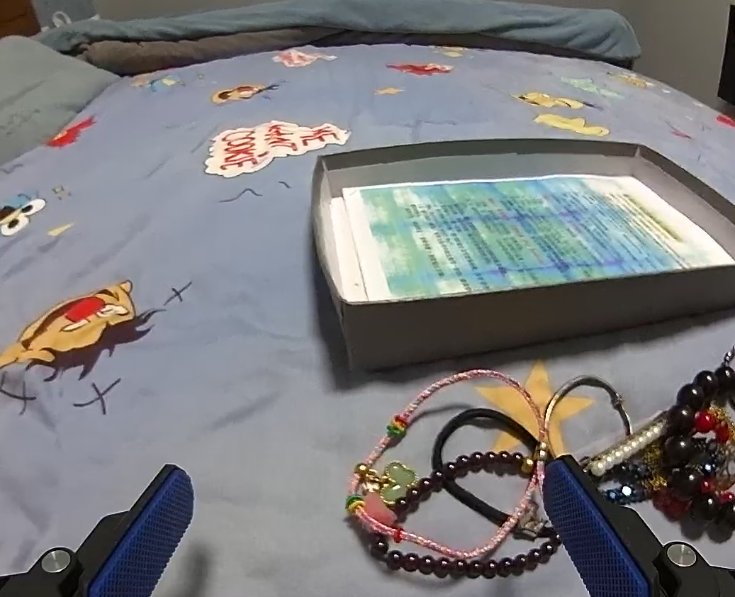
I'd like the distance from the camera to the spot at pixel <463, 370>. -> About 18.4 cm.
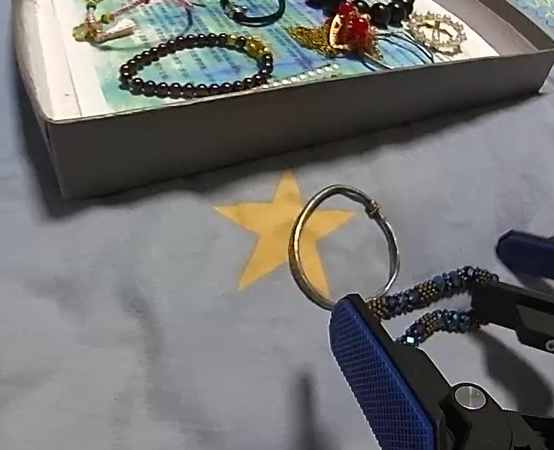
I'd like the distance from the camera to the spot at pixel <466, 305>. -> About 17.3 cm.
